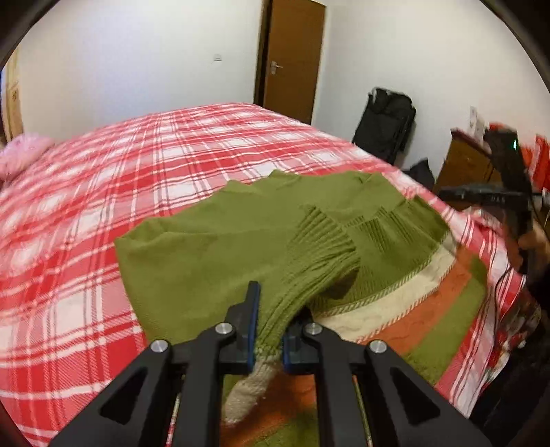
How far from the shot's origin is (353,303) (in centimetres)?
17.1

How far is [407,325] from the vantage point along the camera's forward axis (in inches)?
5.89

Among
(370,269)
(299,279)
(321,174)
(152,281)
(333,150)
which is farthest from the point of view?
(333,150)

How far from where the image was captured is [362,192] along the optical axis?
327 millimetres

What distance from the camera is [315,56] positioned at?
1.86m

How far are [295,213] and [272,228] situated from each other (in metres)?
0.04

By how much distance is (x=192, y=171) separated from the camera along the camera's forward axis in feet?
1.17

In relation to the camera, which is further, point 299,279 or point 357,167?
point 357,167

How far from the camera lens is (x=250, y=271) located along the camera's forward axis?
19.1 cm

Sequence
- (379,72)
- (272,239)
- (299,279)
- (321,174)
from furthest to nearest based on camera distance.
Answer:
1. (379,72)
2. (321,174)
3. (272,239)
4. (299,279)

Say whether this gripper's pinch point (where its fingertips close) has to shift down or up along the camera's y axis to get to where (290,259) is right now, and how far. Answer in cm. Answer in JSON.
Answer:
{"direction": "up", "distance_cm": 2.0}

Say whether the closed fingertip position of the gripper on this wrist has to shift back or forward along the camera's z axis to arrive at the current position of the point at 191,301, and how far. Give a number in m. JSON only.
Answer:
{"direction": "forward", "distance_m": 0.029}

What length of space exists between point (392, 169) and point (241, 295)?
51.0 centimetres

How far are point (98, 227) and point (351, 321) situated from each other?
331 millimetres

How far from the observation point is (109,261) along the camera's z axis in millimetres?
186

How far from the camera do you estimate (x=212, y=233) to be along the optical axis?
0.22m

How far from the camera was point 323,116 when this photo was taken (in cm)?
237.4

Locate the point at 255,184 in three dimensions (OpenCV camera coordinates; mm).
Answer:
(-20, -76, 316)

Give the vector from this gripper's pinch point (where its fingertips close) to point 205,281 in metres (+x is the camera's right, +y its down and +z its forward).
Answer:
(-0.056, 0.007, 0.046)

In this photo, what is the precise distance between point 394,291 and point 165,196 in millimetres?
328

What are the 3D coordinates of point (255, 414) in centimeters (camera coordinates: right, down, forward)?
(-0.8, 11.4, 9.7)

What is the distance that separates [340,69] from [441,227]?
259.6 cm

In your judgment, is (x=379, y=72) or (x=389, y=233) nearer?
(x=389, y=233)

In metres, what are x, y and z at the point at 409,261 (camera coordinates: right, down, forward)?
(0.160, 0.031, 0.200)

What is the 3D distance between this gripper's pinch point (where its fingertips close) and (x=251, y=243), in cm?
9.4

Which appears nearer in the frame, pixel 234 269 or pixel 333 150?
pixel 234 269

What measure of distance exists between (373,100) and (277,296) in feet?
7.56
